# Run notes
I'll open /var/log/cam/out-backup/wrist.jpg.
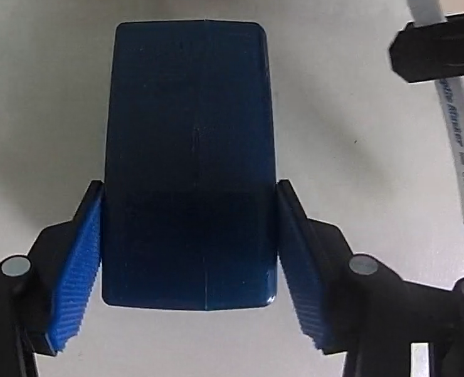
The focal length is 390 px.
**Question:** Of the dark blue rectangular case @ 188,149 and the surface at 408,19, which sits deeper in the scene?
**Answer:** Of the pair the dark blue rectangular case @ 188,149 and the surface at 408,19, the one farther out is the surface at 408,19.

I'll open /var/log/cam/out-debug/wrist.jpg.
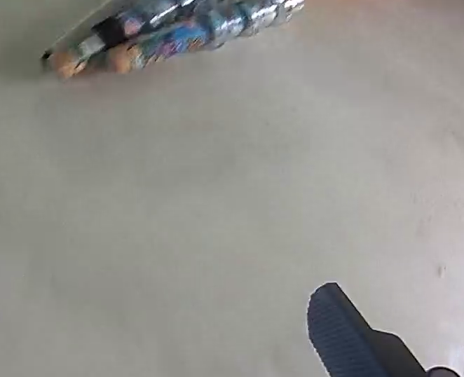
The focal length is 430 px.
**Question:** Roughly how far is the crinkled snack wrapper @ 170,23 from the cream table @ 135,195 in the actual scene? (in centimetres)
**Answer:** The real-world distance between the crinkled snack wrapper @ 170,23 and the cream table @ 135,195 is approximately 12.8 cm.

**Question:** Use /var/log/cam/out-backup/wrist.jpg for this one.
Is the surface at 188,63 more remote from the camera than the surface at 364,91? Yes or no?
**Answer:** no

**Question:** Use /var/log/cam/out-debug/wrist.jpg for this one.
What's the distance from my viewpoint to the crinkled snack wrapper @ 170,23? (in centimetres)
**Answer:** In camera coordinates, the crinkled snack wrapper @ 170,23 has a depth of 29.2 cm.

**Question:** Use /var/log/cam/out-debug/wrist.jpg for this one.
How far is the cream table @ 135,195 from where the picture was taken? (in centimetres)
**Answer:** The cream table @ 135,195 appears at a camera distance of 25.9 cm.

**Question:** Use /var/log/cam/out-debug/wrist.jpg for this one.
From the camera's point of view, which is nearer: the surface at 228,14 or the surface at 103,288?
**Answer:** For the surface at 228,14 versus the surface at 103,288, closer to the camera is the surface at 103,288.

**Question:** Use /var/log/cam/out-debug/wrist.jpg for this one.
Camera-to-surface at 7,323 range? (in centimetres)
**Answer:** From where the picture was taken, the surface at 7,323 is about 21.0 cm away.

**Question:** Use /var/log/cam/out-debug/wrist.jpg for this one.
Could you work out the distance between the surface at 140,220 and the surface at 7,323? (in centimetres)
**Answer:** As the crow flies, the surface at 140,220 to the surface at 7,323 is 10.0 cm.

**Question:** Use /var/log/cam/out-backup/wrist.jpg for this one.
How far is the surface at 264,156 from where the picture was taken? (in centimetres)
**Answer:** The camera is separated from the surface at 264,156 by 11.7 cm.

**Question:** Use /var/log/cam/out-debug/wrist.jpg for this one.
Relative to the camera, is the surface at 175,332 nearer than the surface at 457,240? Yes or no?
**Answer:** yes

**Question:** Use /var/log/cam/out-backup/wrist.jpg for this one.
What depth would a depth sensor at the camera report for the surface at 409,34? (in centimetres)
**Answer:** Measured from the camera, the surface at 409,34 is 12.5 cm away.

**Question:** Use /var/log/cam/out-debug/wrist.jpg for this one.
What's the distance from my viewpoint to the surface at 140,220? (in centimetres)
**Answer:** The estimated depth of the surface at 140,220 from the camera is 25.3 cm.

